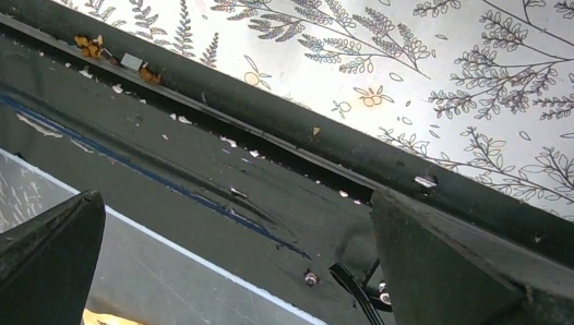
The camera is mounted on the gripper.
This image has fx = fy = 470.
Looking at the point at <401, 142> and the point at <93, 113>, the camera sits closer to the point at <401, 142>.
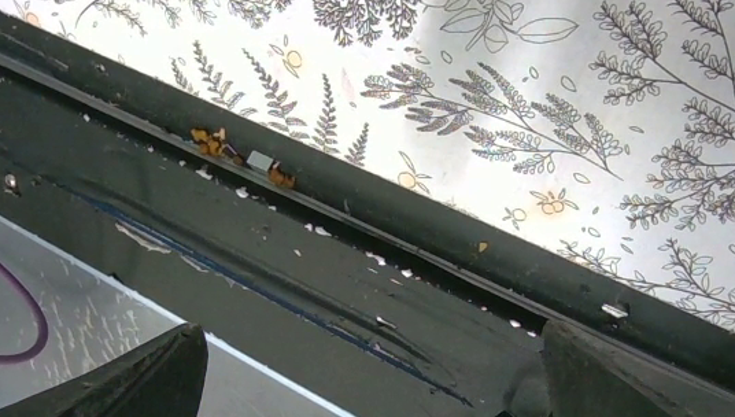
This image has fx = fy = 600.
Looking at the point at <314, 135> and the point at <540, 52>, the camera sits closer to the point at <540, 52>.
